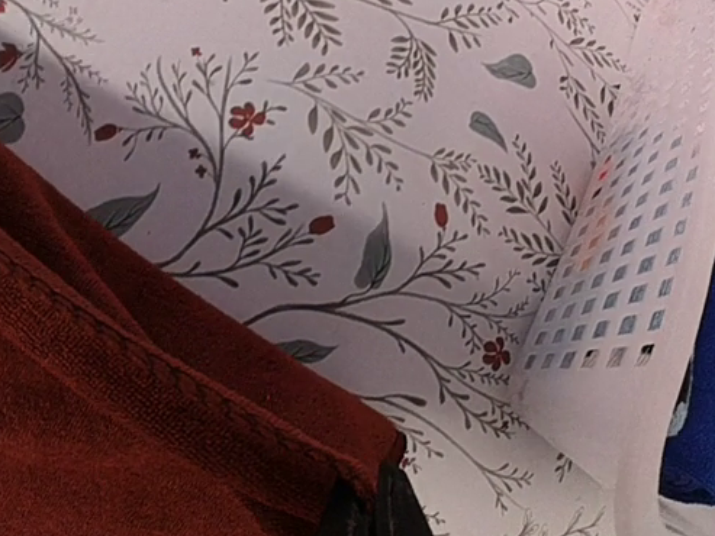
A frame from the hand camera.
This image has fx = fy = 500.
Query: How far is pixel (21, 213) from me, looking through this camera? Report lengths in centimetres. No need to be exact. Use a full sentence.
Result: From where the picture was taken, pixel (21, 213) is about 13 centimetres away.
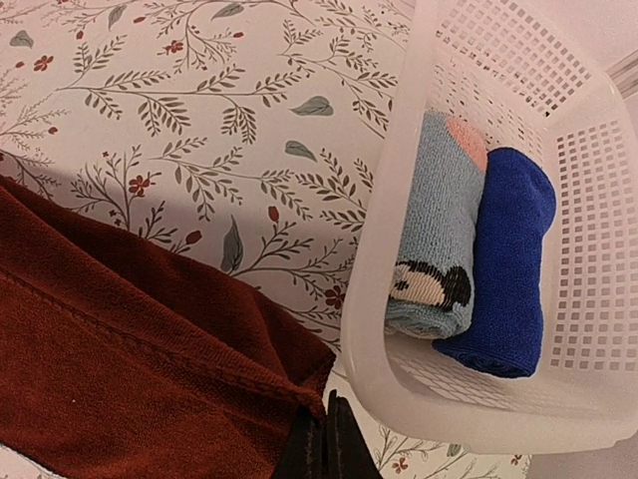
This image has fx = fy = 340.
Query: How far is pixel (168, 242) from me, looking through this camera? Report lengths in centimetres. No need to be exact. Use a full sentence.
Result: From where the picture was taken, pixel (168, 242) is about 18 centimetres away.
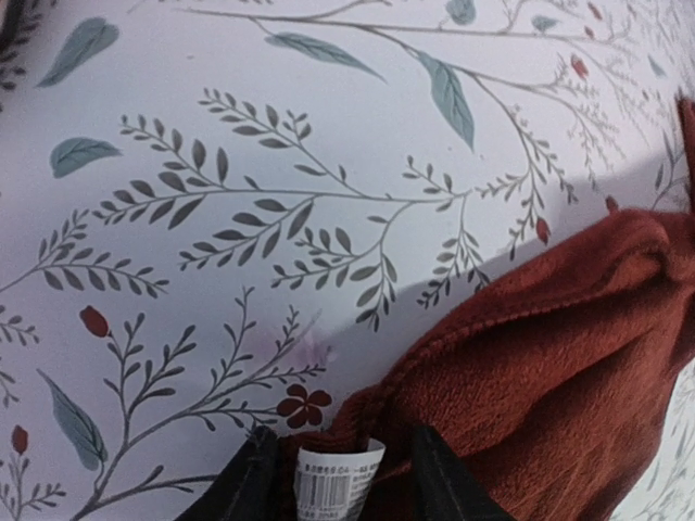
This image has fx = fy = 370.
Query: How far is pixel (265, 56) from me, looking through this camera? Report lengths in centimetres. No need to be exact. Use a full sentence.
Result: From where the picture was taken, pixel (265, 56) is about 10 centimetres away.
